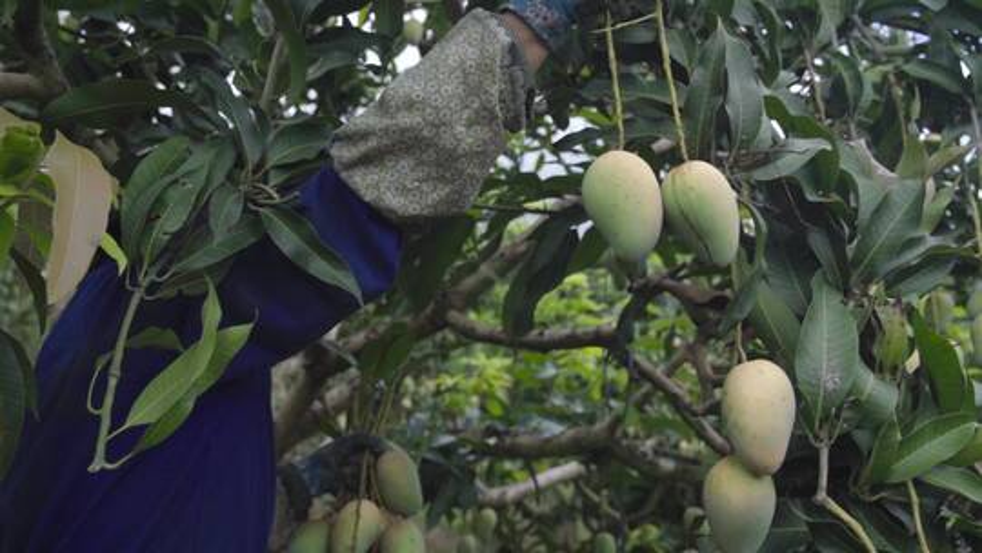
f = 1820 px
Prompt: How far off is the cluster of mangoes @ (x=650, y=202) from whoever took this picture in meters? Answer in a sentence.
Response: It's about 1.7 meters away.

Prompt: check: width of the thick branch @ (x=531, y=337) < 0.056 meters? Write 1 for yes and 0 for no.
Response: 1

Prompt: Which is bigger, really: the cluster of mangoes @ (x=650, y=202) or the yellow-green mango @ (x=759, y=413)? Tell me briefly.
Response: Going with the cluster of mangoes.

